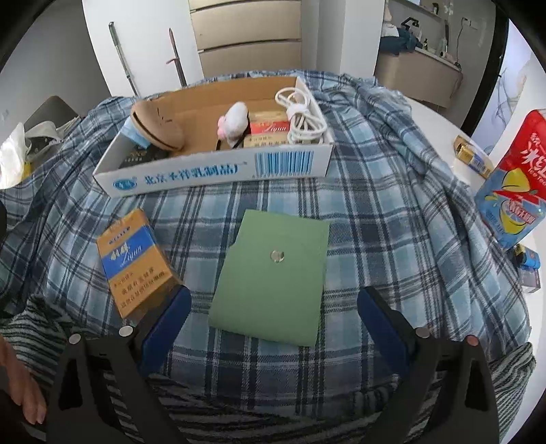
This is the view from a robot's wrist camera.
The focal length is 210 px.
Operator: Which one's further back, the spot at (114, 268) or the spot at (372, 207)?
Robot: The spot at (372, 207) is more distant.
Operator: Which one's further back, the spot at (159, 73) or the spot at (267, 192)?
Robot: The spot at (159, 73) is more distant.
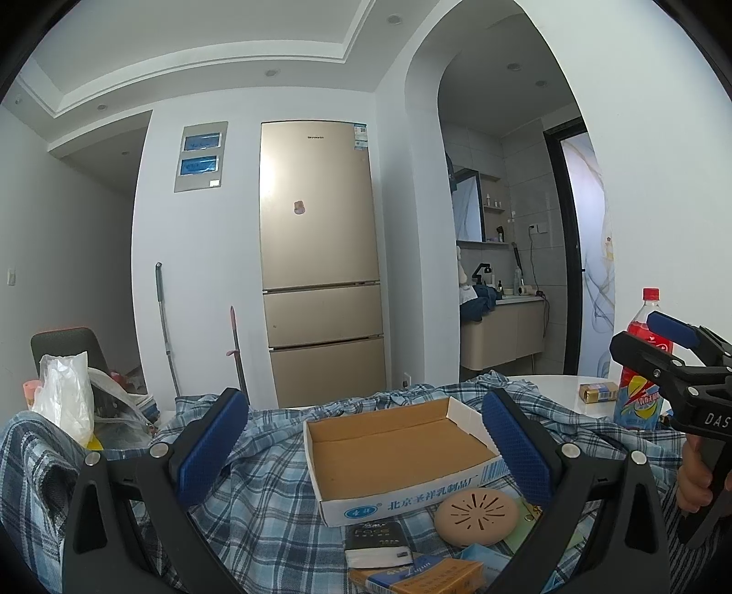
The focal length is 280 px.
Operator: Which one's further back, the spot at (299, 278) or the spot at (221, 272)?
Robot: The spot at (221, 272) is more distant.
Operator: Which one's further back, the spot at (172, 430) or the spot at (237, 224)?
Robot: The spot at (237, 224) is more distant.
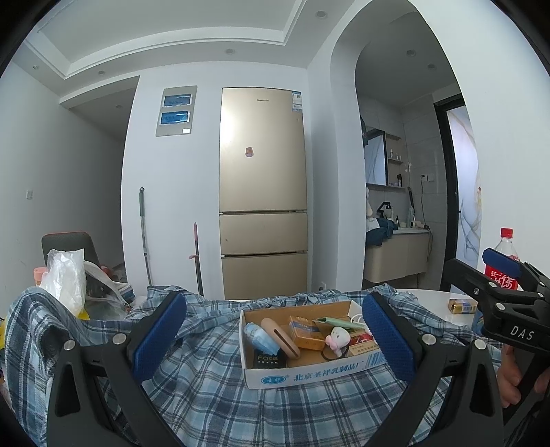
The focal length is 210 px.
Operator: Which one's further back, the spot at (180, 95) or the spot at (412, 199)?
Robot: The spot at (412, 199) is more distant.
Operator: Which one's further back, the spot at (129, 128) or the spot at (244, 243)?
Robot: The spot at (129, 128) is more distant.
